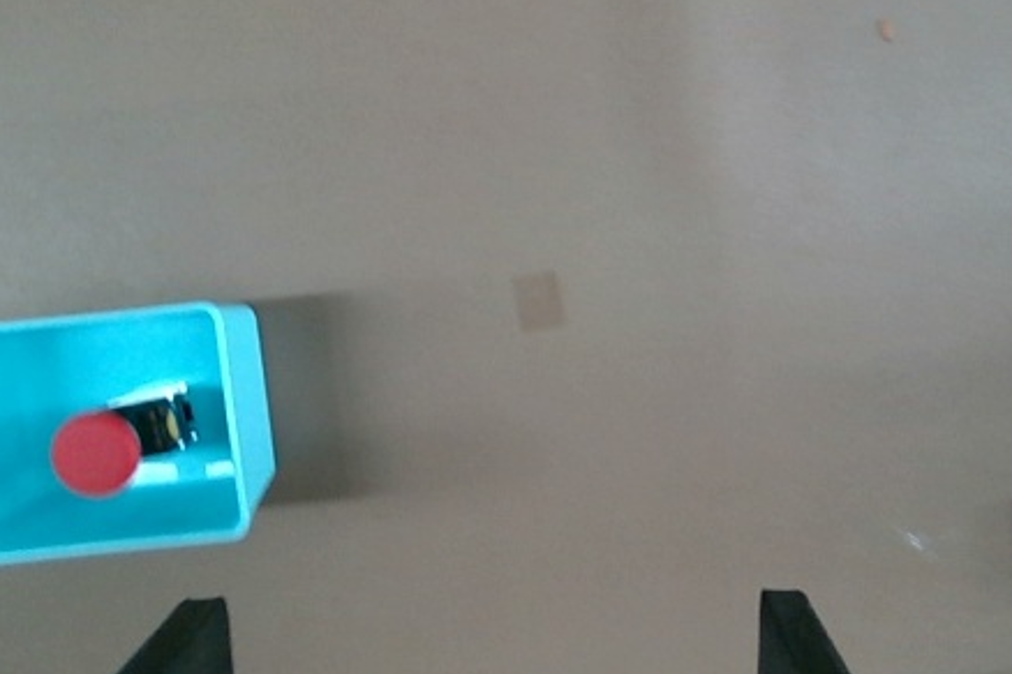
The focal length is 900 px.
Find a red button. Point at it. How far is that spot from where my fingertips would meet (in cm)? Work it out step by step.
Where the fingertips would meet: pixel (500, 616), depth ~ 16.4 cm
Red button: pixel (95, 446), depth ~ 39.3 cm
Forward = object depth - fingertip depth = 39.3 - 16.4 = 22.9 cm
Right of the fingertips ~ -19.3 cm
Down from the fingertips ~ 1.2 cm
Total distance = sqrt(forward**2 + right**2 + down**2) = sqrt(22.9**2 + (-19.3)**2 + 1.2**2) = 30.0 cm
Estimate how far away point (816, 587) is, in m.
0.489
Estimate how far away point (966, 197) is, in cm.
47.6
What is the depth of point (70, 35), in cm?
45.8
